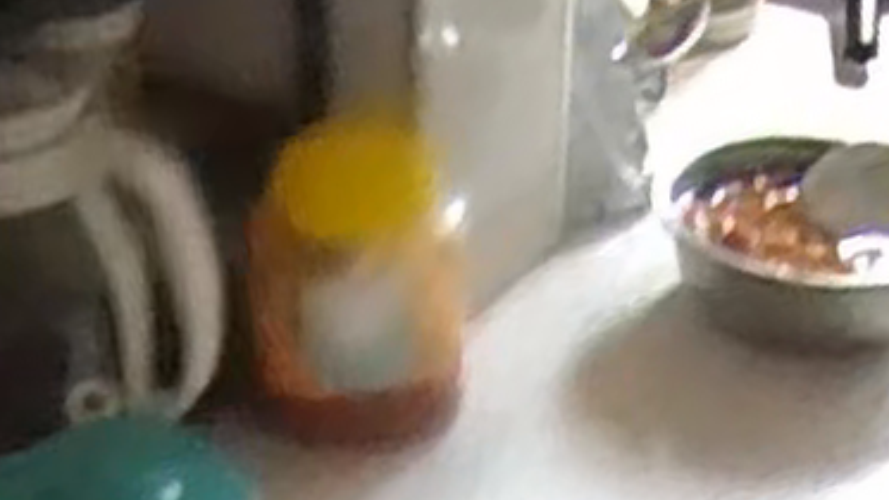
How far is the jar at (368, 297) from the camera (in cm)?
102.2
